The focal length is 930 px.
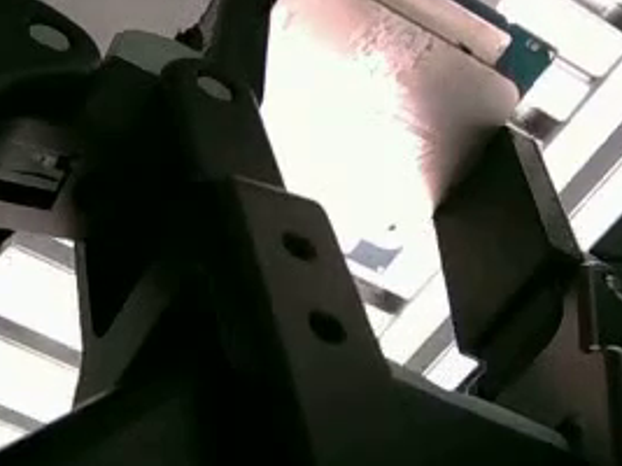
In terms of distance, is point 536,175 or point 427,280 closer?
point 536,175

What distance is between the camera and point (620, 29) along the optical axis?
0.837 ft

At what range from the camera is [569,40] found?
25.6 centimetres

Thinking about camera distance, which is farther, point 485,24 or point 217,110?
point 485,24

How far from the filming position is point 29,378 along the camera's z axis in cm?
33.5

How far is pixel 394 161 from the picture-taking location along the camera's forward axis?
0.523 feet

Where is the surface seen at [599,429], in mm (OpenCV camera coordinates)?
(29, 20, 96)

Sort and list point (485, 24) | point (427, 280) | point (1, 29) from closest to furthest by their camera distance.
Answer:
point (1, 29), point (485, 24), point (427, 280)

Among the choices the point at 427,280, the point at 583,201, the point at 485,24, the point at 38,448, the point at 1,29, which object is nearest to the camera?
the point at 38,448

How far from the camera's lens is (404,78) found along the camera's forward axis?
0.492 feet

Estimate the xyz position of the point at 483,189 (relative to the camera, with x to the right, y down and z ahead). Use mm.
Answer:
(28, -7, 153)

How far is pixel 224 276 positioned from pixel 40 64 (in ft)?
0.123

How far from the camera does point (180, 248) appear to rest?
9.3 centimetres

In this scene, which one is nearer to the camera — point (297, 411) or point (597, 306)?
point (297, 411)

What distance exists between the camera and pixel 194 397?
0.081 metres

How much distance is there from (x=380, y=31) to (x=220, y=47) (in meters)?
0.030

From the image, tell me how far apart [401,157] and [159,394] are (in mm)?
88

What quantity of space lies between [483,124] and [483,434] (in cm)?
7.4

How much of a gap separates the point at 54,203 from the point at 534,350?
67mm

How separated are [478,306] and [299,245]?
5.9 centimetres

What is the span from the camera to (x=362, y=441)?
0.074m

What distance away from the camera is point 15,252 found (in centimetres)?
30.1

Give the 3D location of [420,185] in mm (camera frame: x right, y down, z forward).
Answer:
(19, -8, 161)
